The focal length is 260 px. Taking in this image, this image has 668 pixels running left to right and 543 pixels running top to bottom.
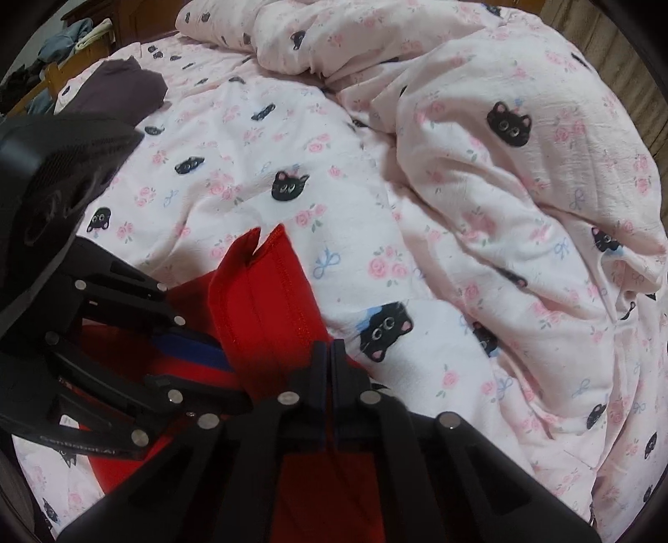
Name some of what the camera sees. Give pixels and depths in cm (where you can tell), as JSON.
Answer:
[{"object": "dark purple garment", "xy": [117, 86]}, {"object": "bed", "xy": [259, 176], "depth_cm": 19.5}, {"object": "crumpled duvet", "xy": [521, 138], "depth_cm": 10.8}]

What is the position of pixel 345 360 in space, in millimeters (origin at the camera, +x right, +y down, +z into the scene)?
(7, 32, 99)

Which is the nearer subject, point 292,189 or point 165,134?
point 292,189

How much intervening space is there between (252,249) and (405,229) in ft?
0.348

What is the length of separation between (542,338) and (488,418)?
6.0cm

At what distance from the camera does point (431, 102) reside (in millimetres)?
125

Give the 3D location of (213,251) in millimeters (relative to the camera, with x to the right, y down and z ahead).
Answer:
(-87, -23, 182)

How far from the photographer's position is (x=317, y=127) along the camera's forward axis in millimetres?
203

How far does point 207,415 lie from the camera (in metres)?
0.065

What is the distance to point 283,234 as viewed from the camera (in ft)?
0.530

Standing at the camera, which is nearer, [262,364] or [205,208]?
[262,364]

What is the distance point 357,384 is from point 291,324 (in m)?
0.064

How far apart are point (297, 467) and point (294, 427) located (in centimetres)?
6.6

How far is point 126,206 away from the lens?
0.606 ft

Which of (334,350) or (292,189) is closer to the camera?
(334,350)

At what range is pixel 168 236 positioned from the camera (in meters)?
0.179

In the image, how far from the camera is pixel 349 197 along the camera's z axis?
15.8cm

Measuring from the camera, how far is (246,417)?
2.71 inches
